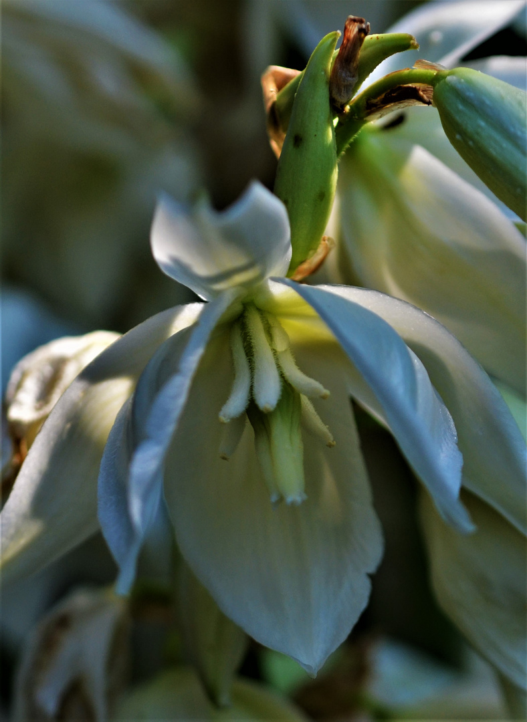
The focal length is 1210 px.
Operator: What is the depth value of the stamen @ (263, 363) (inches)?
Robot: Around 5.6 inches
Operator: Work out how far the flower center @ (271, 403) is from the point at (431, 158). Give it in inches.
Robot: Around 2.1 inches
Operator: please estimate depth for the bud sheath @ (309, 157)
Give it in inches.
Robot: Around 5.6 inches
